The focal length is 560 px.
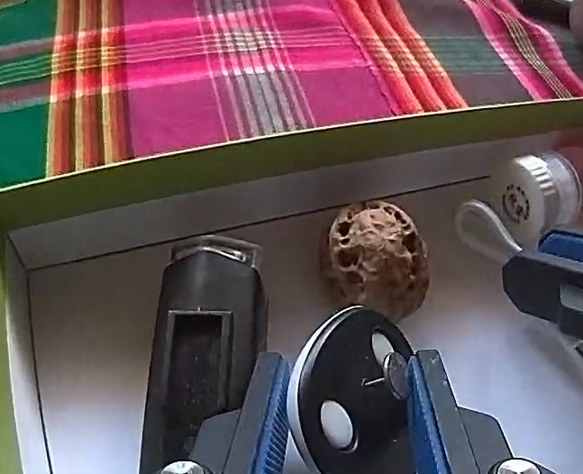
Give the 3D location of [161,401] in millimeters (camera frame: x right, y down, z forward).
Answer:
(-28, 35, 113)

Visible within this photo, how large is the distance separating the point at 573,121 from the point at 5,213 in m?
0.179

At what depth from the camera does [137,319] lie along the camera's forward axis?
0.474 feet

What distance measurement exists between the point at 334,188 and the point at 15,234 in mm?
91

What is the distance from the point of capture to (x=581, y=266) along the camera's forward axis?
0.423 feet

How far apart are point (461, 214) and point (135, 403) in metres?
0.113

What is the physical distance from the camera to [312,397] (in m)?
0.104

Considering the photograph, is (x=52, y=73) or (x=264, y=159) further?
(x=52, y=73)

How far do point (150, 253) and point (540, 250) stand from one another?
0.113 meters

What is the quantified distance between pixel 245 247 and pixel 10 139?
0.104m

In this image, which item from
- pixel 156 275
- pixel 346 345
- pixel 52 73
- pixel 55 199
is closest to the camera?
pixel 346 345

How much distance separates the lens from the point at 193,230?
0.158 meters

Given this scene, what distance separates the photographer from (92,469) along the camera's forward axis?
0.121 meters

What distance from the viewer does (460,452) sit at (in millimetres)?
81

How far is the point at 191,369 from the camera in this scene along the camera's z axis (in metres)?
0.116

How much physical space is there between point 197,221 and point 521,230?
99 mm

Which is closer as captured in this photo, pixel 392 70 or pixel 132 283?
pixel 132 283

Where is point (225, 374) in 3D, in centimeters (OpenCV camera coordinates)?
(-1.5, 3.0, 11.7)

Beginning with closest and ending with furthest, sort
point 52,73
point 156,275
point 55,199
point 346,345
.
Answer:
point 346,345
point 55,199
point 156,275
point 52,73

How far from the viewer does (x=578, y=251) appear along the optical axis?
14.0 centimetres

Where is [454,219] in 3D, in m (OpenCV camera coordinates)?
(0.052, -0.006, 0.173)

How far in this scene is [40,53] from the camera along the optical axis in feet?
0.672
